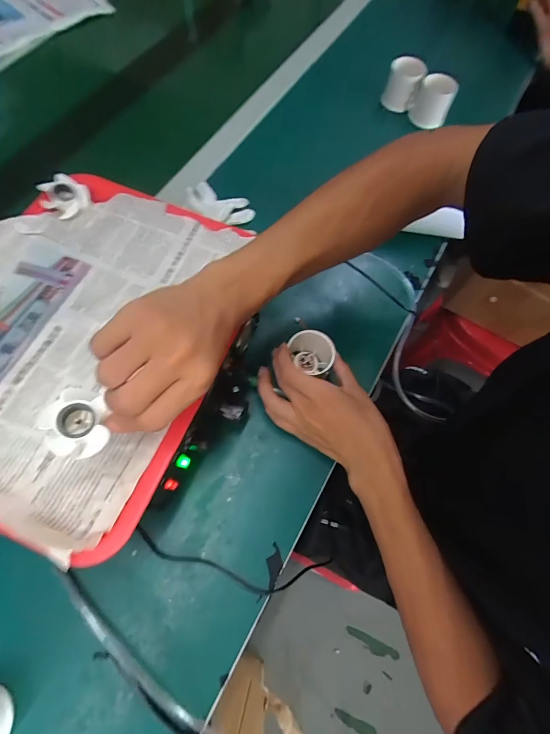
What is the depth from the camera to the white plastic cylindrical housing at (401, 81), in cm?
59.2
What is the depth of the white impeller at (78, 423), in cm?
23.2
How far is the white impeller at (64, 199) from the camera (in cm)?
38.1
